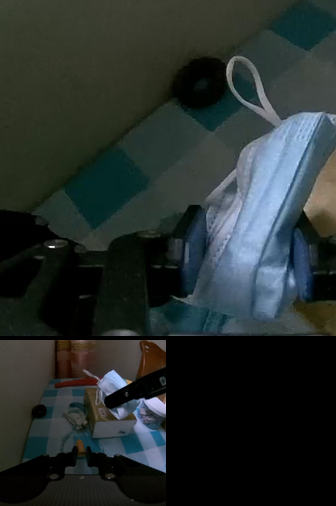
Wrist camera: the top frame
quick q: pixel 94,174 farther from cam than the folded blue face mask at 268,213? yes
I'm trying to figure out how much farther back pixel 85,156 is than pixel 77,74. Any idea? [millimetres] 49 mm
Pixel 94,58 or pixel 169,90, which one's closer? pixel 94,58
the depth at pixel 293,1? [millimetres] 368 mm
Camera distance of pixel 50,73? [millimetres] 267 mm
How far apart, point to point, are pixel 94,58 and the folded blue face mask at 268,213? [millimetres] 187 mm
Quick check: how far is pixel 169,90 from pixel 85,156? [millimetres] 86 mm
